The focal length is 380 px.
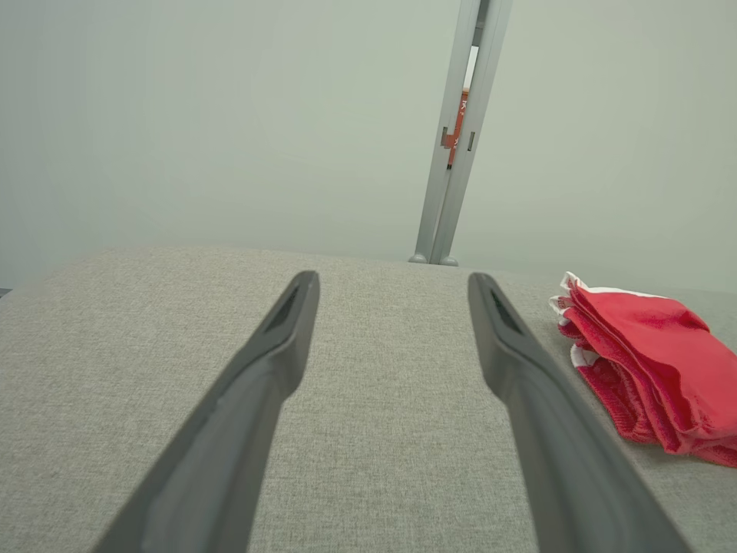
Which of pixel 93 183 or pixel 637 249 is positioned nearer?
pixel 93 183

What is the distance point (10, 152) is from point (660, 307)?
1.015 metres

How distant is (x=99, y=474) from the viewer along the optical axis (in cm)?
20.7

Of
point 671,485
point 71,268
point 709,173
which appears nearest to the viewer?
point 671,485

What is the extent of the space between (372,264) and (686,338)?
1.038ft

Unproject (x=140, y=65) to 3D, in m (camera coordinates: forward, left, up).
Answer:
(0.610, 0.381, 0.352)

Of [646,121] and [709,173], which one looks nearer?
[646,121]

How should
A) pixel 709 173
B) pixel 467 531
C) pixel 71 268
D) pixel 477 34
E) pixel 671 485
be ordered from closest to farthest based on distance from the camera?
pixel 467 531 → pixel 671 485 → pixel 71 268 → pixel 477 34 → pixel 709 173

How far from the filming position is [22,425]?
22.8 cm

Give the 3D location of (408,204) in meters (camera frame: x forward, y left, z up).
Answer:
(0.743, -0.080, 0.145)

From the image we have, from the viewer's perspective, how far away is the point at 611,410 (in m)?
0.267

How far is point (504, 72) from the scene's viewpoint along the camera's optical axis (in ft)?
2.062

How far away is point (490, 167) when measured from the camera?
27.92 inches

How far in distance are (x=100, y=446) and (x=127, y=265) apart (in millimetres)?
241

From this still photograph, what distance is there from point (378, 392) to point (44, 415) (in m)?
0.215

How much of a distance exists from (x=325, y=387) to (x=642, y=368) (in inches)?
8.67

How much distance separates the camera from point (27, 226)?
74.1cm

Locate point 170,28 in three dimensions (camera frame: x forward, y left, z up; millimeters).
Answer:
(584, 318, 400)

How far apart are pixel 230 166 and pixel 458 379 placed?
0.595m

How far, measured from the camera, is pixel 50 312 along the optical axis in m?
0.325

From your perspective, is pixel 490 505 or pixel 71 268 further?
pixel 71 268

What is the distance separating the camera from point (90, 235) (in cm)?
75.5

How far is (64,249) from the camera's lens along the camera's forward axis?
767 mm
